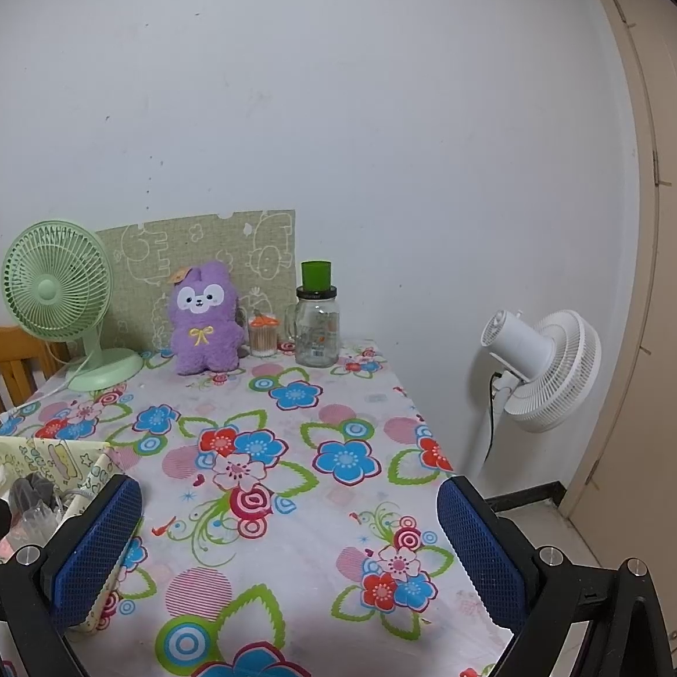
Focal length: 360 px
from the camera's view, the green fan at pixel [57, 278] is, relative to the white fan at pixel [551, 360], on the left.
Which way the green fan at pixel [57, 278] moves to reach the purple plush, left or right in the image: right.
